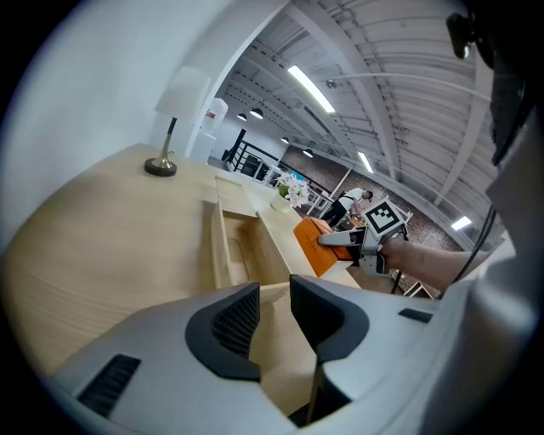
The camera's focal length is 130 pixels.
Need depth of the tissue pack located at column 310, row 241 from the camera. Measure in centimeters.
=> Along the camera's viewing axis, the tissue pack located at column 310, row 241 is 32.9 cm out.
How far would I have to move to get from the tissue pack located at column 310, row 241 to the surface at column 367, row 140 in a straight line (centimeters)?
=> Taking depth into account, the tissue pack located at column 310, row 241 and the surface at column 367, row 140 are 434.3 cm apart.
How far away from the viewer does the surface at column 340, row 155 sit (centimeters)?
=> Relative to the camera, the surface at column 340, row 155 sits at a depth of 482.6 cm.
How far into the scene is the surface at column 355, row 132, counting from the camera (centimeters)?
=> The distance from the camera to the surface at column 355, row 132 is 294.2 cm.
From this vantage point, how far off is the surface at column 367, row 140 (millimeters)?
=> In camera coordinates, the surface at column 367, row 140 has a depth of 2902 mm.
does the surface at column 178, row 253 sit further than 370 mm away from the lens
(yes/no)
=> No.
